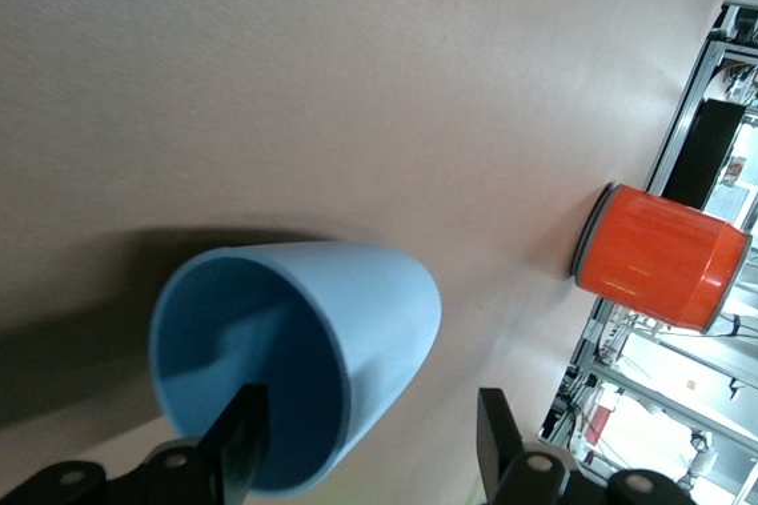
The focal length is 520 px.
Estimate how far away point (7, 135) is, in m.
0.118
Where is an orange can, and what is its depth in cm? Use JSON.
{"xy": [654, 255], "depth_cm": 72.3}
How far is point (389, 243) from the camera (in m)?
0.291
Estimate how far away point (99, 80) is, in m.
0.130
